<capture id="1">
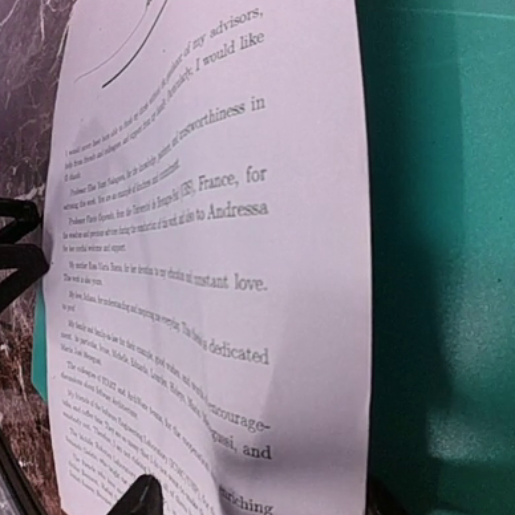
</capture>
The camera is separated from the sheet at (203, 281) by 114 mm.
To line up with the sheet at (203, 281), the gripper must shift left.
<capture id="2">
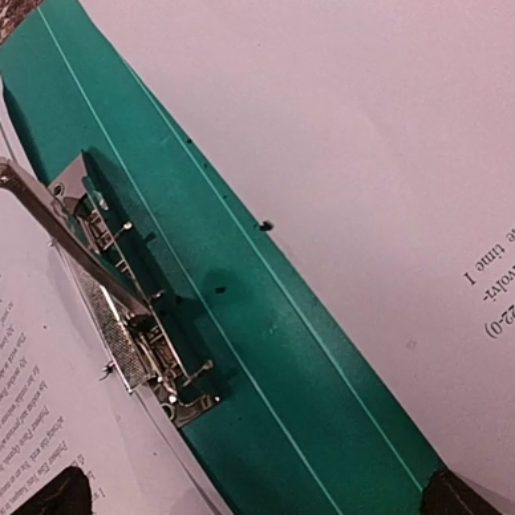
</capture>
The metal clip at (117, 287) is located 64 mm from the end effector's fingertips.
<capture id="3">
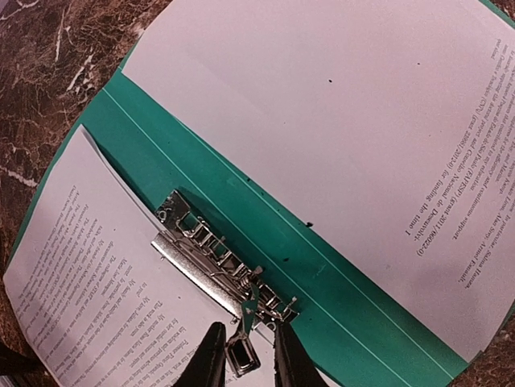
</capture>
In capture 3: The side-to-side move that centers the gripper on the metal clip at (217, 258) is 18 mm left.
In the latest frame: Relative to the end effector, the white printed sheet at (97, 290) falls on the left.
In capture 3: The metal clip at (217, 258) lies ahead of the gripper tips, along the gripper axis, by 51 mm.
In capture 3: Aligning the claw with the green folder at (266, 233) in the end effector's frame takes 8 mm right and 6 mm up.
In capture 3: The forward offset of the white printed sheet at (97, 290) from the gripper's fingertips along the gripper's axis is 56 mm.
